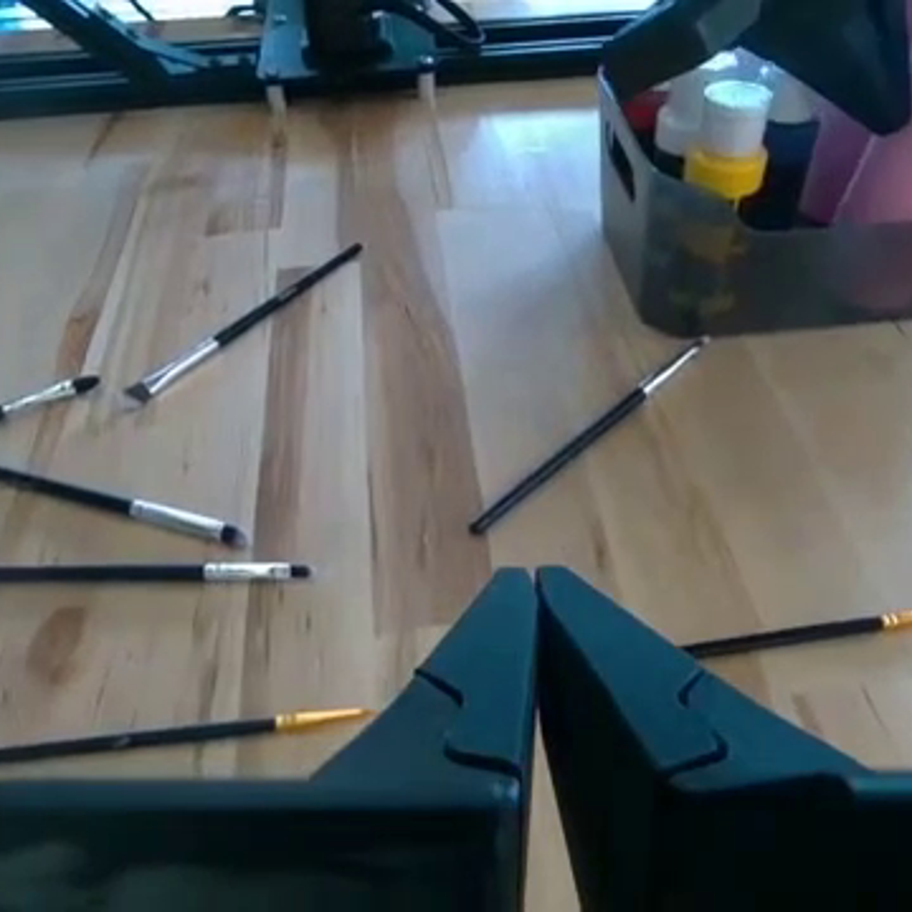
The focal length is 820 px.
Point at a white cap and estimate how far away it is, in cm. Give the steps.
Pixel: (735, 100)
Opposite edges: (730, 158), (740, 81)
Size in pixels = sqrt((740 - 730)^2 + (158 - 81)^2) = 78 px
Real size ≈ 3.1 cm
Distance from the camera = focal length * real size / size in pixels = 820 * 3.1 / 78 = 32.6 cm
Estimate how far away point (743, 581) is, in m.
0.292
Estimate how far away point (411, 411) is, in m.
0.357
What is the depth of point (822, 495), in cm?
31.9
